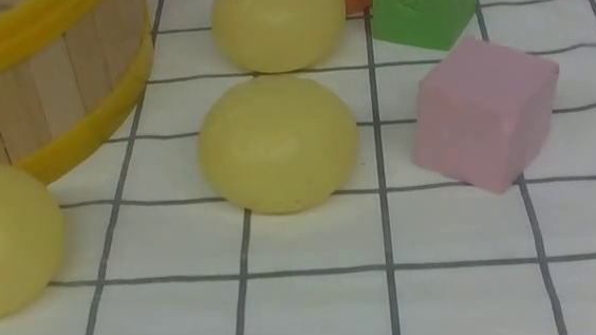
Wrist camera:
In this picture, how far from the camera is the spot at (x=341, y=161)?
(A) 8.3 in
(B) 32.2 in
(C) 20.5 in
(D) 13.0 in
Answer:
(D) 13.0 in
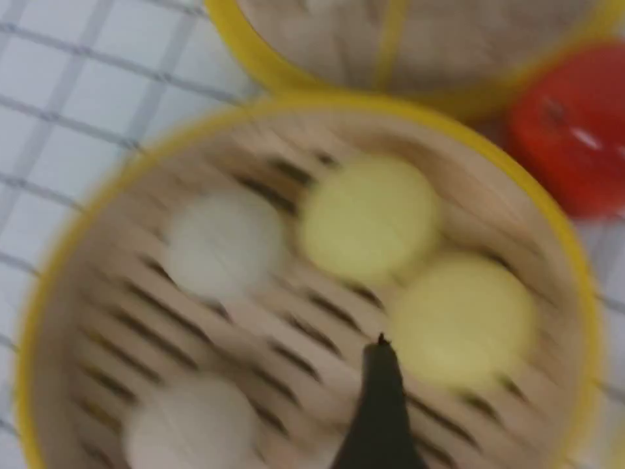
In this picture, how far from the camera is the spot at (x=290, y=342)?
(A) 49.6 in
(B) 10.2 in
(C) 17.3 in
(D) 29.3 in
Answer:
(B) 10.2 in
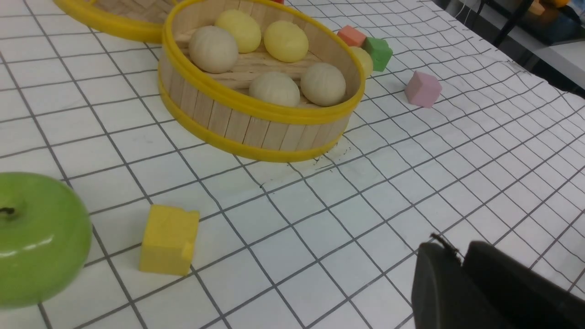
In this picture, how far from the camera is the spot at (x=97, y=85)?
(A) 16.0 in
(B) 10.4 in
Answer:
(A) 16.0 in
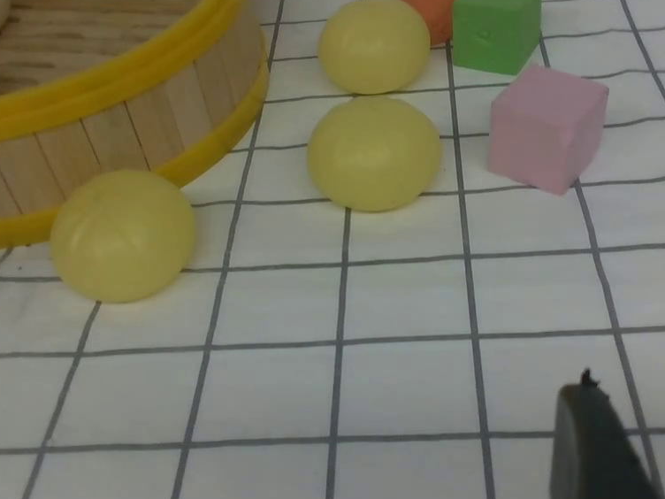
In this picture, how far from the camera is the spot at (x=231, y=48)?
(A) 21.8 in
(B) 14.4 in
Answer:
(B) 14.4 in
